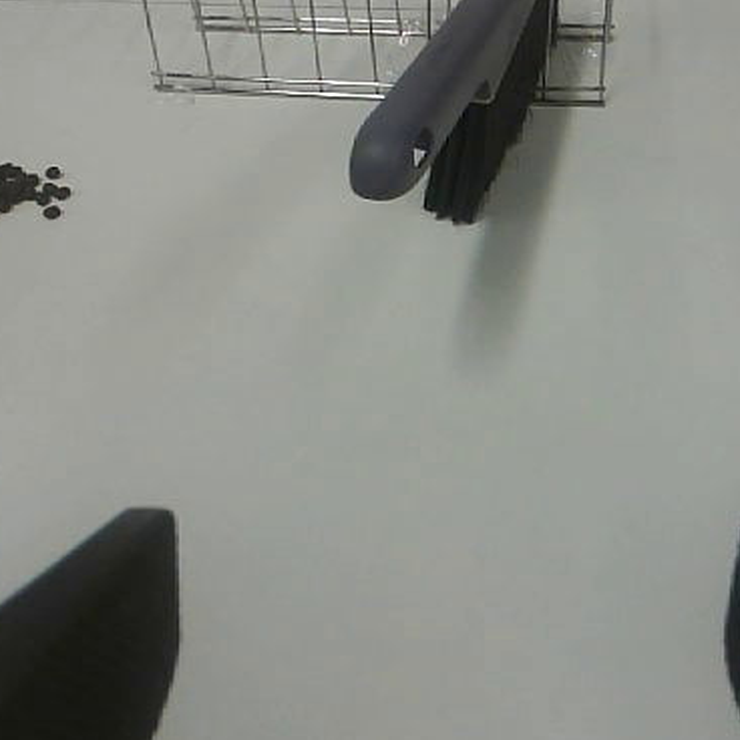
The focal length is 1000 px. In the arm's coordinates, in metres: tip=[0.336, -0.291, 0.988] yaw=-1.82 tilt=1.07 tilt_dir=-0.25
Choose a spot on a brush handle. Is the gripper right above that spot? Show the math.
Brush handle: pixel (459, 67)
Going straight down, the gripper lands: below the image
Offset right in the image ≈ 0.011 m
Offset up in the image ≈ 0.329 m
Image right, in the arm's axes = (cos(yaw), sin(yaw)) = (cos(-1.82), sin(-1.82)) = (-0.247, -0.969)
Image up, in the arm's axes = (-sin(yaw), cos(yaw)) = (0.969, -0.247)
Move = offset right × image right + offset up × image up = 0.011 × (-0.247, -0.969) + 0.329 × (0.969, -0.247) = (0.316, -0.092) m
Goal = tip + move = (0.336, -0.291) + (0.316, -0.092) = (0.652, -0.383) m
Distance to move = √(0.316² + (-0.092)²) = 0.329 m
Lined up (within 0.02 m)? 0.329 ≥ 0.02, so no
